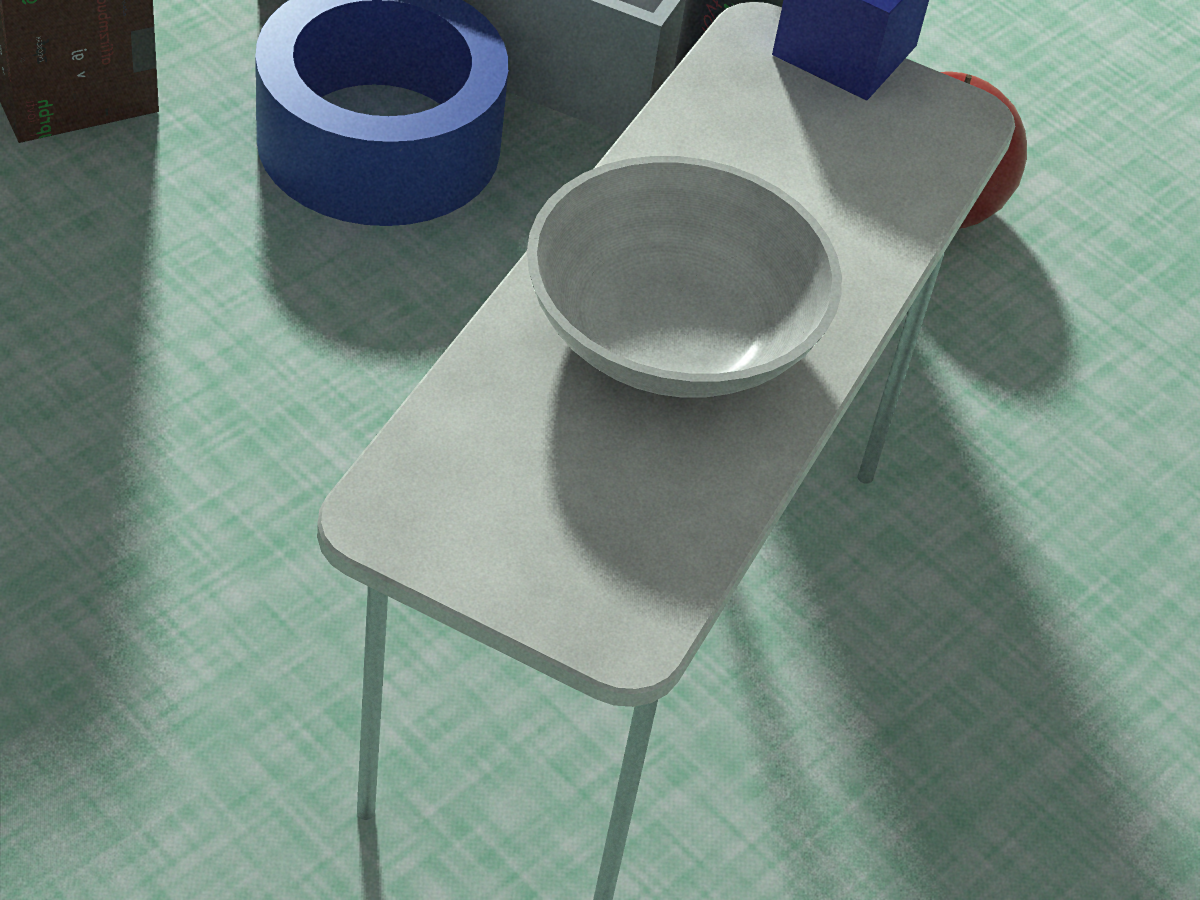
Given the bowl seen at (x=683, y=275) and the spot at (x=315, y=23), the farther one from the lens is the spot at (x=315, y=23).
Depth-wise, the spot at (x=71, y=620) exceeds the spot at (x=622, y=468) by 16.0 cm.
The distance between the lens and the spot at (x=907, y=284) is 70.4 cm.
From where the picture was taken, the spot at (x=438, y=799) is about 77.0 cm away.
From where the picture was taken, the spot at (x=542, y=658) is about 59.7 cm away.
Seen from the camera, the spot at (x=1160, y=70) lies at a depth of 107.7 cm.
